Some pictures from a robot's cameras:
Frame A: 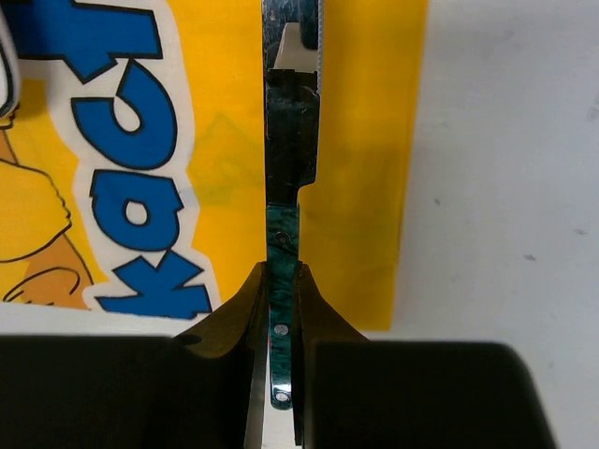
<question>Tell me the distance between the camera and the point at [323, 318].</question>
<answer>Around 89 mm</answer>
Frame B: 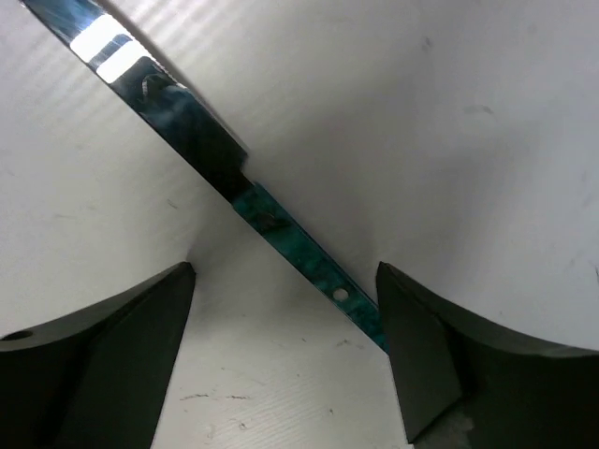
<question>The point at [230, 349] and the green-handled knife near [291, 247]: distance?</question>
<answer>Around 66 mm</answer>
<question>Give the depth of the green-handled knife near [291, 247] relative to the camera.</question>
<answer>Around 144 mm</answer>
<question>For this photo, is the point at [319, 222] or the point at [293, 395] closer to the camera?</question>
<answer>The point at [319, 222]</answer>
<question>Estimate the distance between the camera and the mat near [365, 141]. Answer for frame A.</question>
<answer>Around 147 mm</answer>
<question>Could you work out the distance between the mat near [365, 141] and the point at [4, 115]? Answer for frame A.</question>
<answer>Around 138 mm</answer>
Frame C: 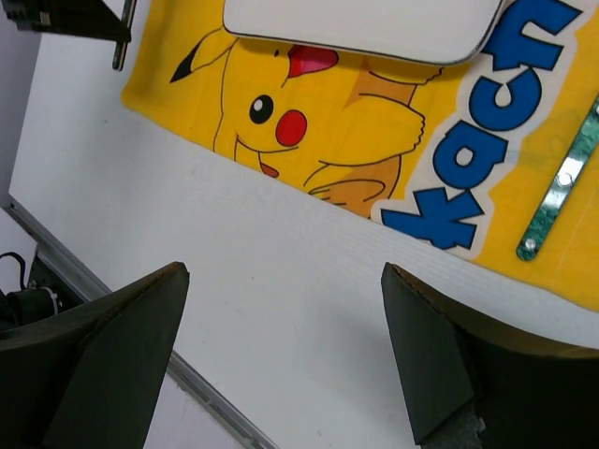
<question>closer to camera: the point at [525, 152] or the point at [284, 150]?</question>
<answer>The point at [525, 152]</answer>
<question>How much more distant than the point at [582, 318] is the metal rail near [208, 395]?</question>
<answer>Around 172 mm</answer>
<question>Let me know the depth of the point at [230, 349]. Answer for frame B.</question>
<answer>Around 175 mm</answer>
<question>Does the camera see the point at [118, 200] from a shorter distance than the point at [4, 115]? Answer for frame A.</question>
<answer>No</answer>
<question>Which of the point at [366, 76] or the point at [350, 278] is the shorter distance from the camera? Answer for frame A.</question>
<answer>The point at [366, 76]</answer>
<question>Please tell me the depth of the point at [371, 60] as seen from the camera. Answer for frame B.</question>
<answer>Around 114 mm</answer>
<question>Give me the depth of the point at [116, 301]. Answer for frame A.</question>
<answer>Around 218 mm</answer>
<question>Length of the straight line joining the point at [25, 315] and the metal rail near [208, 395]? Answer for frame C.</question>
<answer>Around 305 mm</answer>
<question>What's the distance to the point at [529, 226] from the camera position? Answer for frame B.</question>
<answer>Around 150 mm</answer>
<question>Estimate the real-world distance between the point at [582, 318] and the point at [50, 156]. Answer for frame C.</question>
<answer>Around 719 mm</answer>
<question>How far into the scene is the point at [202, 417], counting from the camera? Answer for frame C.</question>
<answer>Around 402 mm</answer>
